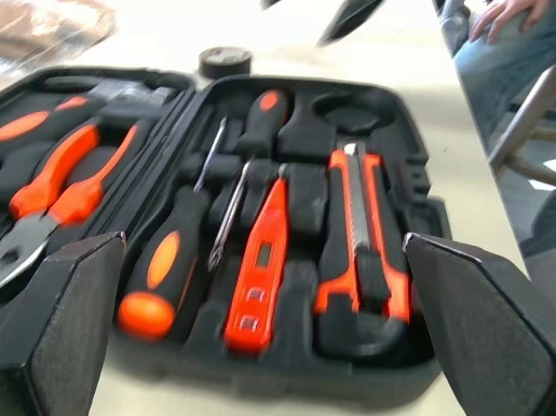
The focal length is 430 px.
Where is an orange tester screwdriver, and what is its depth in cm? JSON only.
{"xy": [247, 334], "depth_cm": 15.7}
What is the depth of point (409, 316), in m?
0.166
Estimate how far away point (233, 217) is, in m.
0.216
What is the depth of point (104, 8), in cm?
49.5
